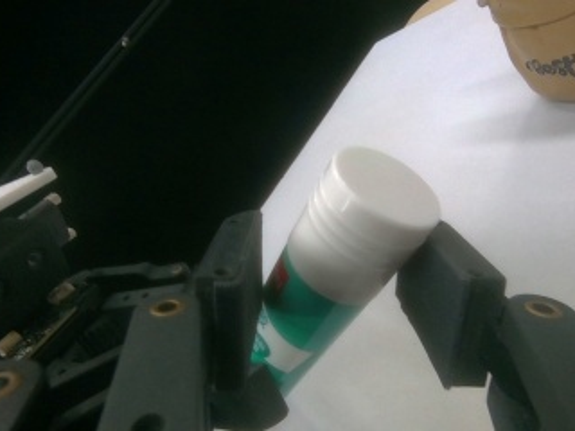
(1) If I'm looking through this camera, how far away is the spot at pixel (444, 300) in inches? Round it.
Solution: 3 inches.
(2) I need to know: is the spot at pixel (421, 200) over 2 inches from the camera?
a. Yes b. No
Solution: a
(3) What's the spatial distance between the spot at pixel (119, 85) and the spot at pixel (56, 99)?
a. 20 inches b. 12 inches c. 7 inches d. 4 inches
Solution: c
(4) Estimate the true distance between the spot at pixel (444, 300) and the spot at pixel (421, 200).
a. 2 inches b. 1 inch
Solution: b
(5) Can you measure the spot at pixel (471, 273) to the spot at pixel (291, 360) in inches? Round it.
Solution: 2 inches.
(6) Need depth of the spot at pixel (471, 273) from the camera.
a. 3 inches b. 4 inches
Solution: a
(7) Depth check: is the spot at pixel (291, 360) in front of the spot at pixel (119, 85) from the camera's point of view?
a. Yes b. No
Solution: a
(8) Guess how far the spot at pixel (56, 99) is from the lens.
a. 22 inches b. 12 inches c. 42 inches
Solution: c
